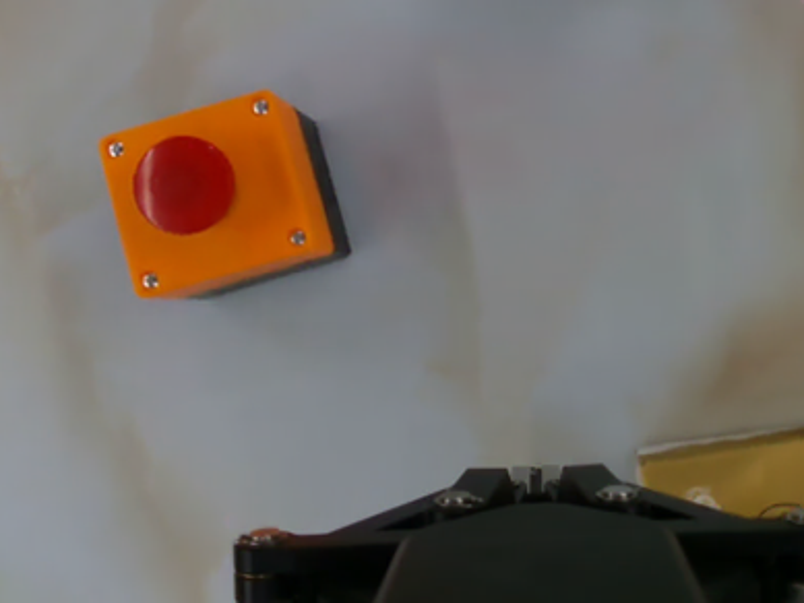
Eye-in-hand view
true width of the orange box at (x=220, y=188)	94 mm
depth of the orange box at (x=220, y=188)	378 mm
